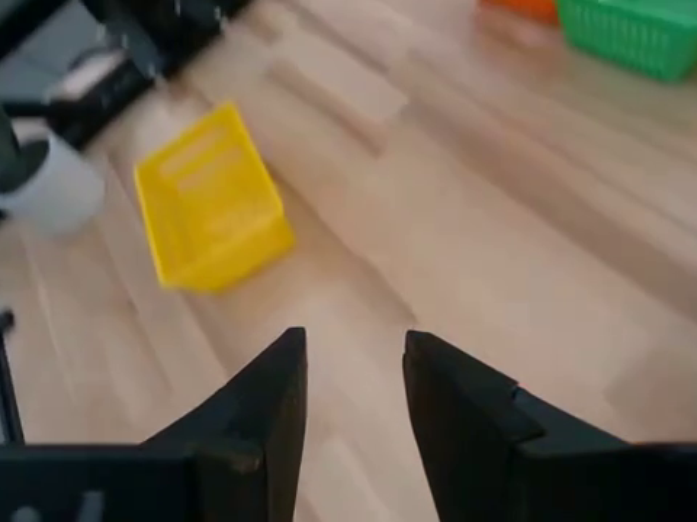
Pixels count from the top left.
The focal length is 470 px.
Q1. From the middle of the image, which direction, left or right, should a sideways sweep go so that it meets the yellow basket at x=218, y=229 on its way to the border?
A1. Left

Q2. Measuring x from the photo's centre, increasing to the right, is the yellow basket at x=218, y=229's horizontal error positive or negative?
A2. Negative

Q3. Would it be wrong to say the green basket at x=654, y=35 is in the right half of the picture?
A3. No

